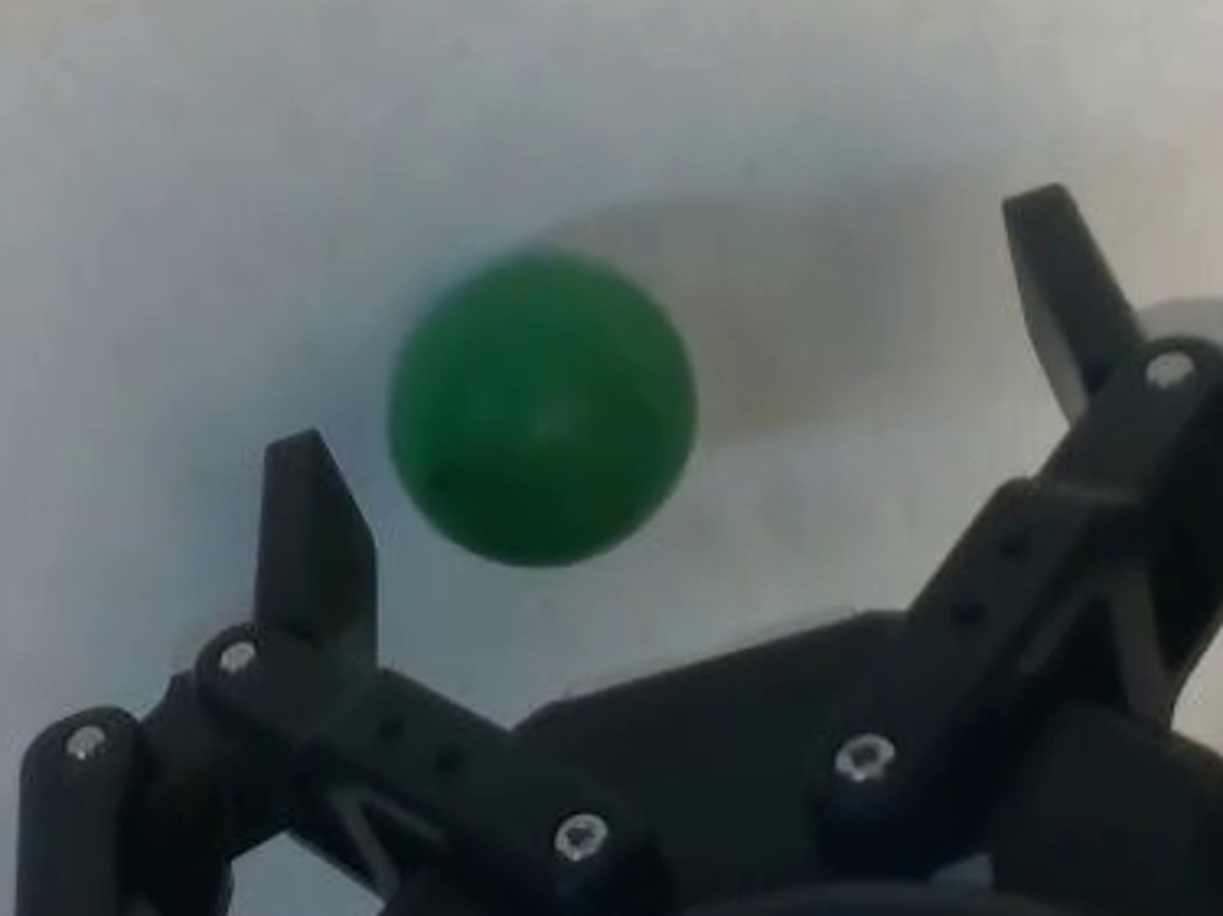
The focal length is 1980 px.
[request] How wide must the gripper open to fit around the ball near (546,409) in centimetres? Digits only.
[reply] 4.2
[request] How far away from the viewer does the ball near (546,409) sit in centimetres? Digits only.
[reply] 26.0
